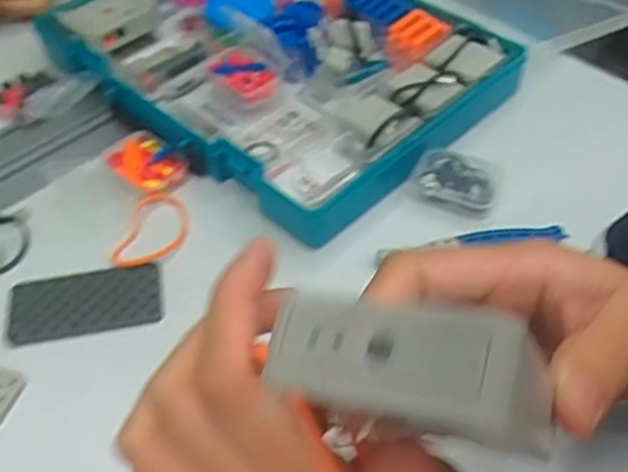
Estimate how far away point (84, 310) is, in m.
0.456
